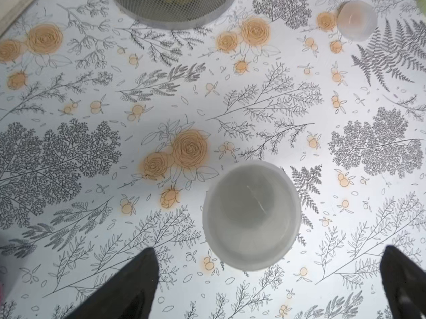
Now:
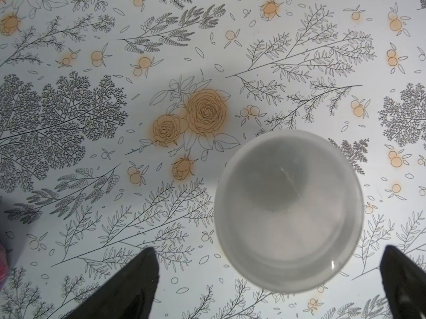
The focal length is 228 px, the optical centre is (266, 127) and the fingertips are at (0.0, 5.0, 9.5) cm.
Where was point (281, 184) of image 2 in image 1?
[252, 206]
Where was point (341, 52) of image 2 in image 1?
[297, 98]
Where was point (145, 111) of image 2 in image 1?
[137, 150]
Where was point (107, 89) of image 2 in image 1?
[103, 133]
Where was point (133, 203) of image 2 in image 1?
[124, 231]
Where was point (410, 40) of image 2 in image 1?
[348, 88]
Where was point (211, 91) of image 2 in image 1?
[194, 131]
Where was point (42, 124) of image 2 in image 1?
[42, 165]
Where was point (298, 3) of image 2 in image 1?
[263, 62]
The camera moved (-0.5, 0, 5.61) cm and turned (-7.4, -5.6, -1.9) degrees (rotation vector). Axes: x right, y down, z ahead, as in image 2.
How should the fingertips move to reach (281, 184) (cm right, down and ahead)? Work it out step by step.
In image 1: (252, 206)
Lens distortion: small, but non-square pixels can throw off triangulation
Depth by eye ≈ 10.2 cm
Right of the camera ≈ 0.7 cm
Down from the camera ≈ 2.4 cm
Offset = (right, down, depth) - fingertips = (0.7, 2.4, 10.2) - (0.0, 5.0, 9.5) = (0.7, -2.6, 0.7) cm
If I closed now, would that point be between the fingertips? no
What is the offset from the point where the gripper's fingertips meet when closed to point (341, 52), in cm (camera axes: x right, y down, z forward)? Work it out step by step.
In image 1: (297, 98)
Lens distortion: small
Corrected for the turn = (297, 98) rotated by (7.4, 5.6, 1.9) degrees = (323, 68)
Disparity in x = 323 - 341 = -18 px
Pixels from centre = 323 - 266 = 57 px
Depth = (focal length * move right - pixels from centre * move ahead) / disparity = (228 * (-0.5) - 57 * 5.61) / (-18) = (-114 - 319.77) / (-18) = -433.77 / (-18) = 24.1 cm
Right of the camera ≈ 7.9 cm
Down from the camera ≈ -7.5 cm
Offset = (right, down, depth) - fingertips = (7.9, -7.5, 24.1) - (0.0, 5.0, 9.5) = (7.9, -12.5, 14.6) cm
If I closed now, would that point be between the fingertips? no
